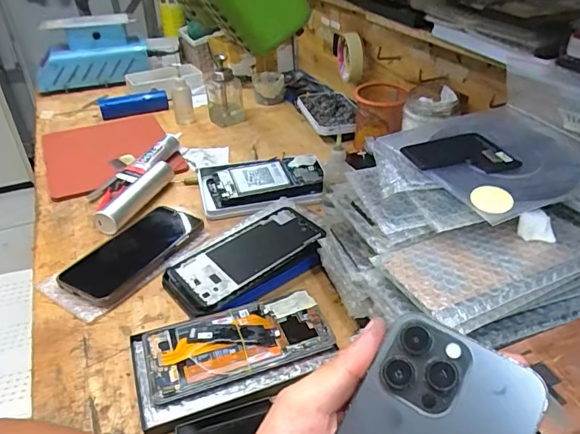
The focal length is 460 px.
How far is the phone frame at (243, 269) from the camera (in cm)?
50.3
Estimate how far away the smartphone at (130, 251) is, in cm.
53.9
